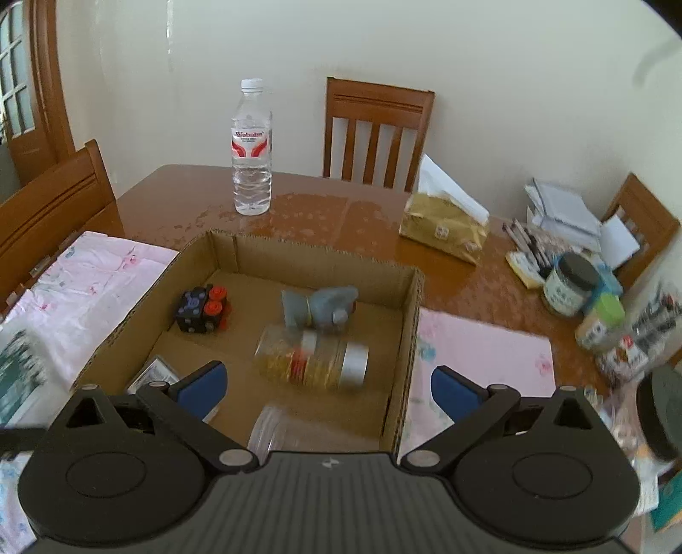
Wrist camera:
Q1. Estimate depth: point (x=332, y=284). Report lengths in inches. Answer in JSON.
A1. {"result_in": 14.1}

Q2. the depth at point (x=409, y=264), in inches? Answer in JSON.
A2. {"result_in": 17.3}

Q3. Let me know the depth of point (x=187, y=125). Report lengths in inches. Answer in JSON.
A3. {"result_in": 48.0}

Q4. Distance of point (x=157, y=282) from the lens, in inches? Answer in JSON.
A4. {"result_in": 11.2}

Q5. What's the distance to point (x=455, y=227) from the camera position, in inches? Answer in JSON.
A5. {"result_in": 16.7}

Q6. I'm checking: point (x=120, y=356) further than 20 in from the camera? Answer in JSON.
A6. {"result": false}

Q7. How much distance separates the camera from point (x=252, y=390), in inches? Answer in JSON.
A7. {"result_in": 10.9}

